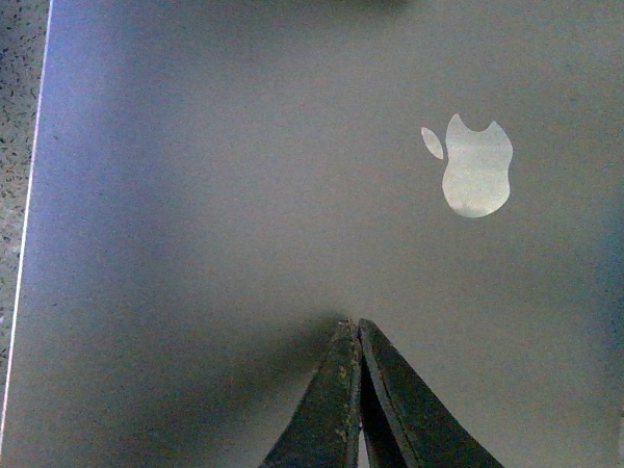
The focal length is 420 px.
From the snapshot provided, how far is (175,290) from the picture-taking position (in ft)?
0.299

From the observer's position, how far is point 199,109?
94mm

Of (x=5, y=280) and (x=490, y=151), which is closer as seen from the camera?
(x=490, y=151)

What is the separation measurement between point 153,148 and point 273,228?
1.27 inches

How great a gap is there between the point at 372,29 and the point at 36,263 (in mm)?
98

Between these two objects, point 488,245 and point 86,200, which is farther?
point 488,245

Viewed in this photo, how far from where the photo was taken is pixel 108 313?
0.086 metres

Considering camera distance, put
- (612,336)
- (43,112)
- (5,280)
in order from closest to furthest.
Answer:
(43,112), (612,336), (5,280)

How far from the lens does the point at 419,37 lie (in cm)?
11.7

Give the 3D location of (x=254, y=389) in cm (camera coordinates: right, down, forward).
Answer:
(-1.3, 3.6, 9.6)

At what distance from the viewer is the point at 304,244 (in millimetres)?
103

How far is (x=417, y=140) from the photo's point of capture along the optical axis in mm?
117

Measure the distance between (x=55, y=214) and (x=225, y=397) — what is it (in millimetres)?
53

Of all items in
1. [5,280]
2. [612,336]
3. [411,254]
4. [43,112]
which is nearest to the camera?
[43,112]

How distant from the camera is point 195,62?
9.4 cm

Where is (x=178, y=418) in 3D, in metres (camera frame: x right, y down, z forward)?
(-0.030, 0.041, 0.090)

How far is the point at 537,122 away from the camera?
137mm

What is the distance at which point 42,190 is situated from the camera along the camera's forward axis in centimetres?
8.3

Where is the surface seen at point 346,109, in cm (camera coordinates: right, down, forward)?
(0.9, -3.2, 10.8)

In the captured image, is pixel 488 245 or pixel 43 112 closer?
pixel 43 112

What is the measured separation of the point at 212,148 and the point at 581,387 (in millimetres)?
160

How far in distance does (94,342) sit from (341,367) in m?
0.051

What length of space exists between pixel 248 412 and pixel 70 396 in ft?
0.123
